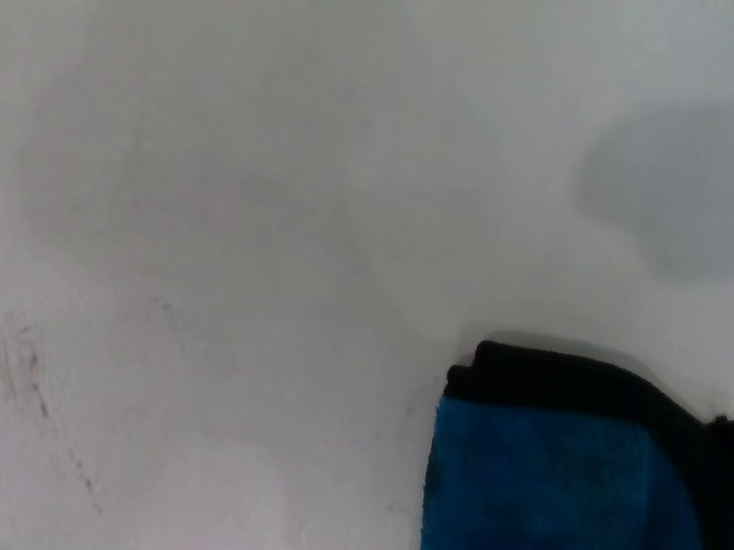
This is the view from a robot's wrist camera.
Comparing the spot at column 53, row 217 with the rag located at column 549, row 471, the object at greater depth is the spot at column 53, row 217.
